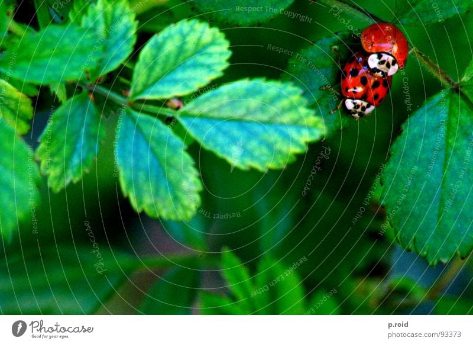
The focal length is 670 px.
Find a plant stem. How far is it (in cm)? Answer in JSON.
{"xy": [127, 102], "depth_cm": 7.1}
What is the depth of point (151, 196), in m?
0.07
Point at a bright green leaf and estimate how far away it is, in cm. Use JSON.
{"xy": [253, 123], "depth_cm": 7.2}
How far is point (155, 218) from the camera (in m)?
0.07
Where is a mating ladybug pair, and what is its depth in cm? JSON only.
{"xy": [373, 67], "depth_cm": 7.2}
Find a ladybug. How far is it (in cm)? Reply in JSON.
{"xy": [362, 86], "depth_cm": 7.2}
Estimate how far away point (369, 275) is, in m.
0.08
